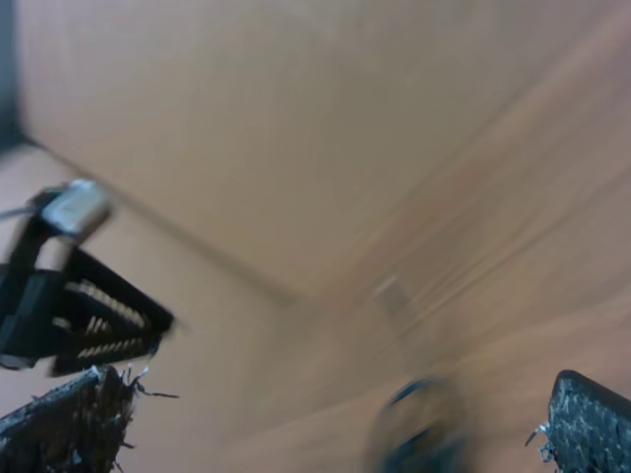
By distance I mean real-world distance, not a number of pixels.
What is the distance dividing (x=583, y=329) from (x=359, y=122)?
504 millimetres

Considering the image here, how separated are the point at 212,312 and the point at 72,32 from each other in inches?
26.18

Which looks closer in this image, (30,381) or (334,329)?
(334,329)

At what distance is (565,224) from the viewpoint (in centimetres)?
33.8

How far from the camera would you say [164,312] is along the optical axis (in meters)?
0.29

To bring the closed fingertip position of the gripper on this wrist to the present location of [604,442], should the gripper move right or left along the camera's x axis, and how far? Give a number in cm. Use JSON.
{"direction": "right", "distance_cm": 4.5}

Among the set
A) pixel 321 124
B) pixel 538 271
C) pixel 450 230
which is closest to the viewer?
pixel 538 271

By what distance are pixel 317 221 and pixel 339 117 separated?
273 mm

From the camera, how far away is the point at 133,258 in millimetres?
1079

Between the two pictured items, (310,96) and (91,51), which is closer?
(310,96)

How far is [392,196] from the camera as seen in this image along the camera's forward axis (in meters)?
0.79

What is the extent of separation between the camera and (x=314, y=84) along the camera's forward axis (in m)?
0.68

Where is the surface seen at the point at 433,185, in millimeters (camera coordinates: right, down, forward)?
(187, -80, 665)

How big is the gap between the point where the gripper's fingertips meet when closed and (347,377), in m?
0.53

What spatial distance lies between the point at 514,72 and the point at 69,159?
1.01 meters

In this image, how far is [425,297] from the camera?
0.50 metres

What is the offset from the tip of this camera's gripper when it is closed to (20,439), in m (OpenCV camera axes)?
(-0.052, -0.003, -0.026)

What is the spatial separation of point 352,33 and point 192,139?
0.42 metres

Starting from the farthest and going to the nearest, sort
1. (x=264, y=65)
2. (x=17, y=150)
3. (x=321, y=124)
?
(x=17, y=150), (x=321, y=124), (x=264, y=65)

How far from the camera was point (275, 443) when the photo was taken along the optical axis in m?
0.74

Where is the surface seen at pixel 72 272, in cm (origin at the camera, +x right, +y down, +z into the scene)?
(-14.4, 2.2, 26.4)

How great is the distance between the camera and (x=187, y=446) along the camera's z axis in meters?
0.95

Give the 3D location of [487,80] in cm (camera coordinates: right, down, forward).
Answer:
(23.8, -21.6, 57.2)

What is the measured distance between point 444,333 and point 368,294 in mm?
264

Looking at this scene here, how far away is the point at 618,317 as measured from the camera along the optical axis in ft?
0.83

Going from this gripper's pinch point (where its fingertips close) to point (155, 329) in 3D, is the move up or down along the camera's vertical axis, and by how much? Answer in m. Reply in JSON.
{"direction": "down", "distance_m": 0.025}

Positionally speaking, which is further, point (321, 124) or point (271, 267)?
point (271, 267)
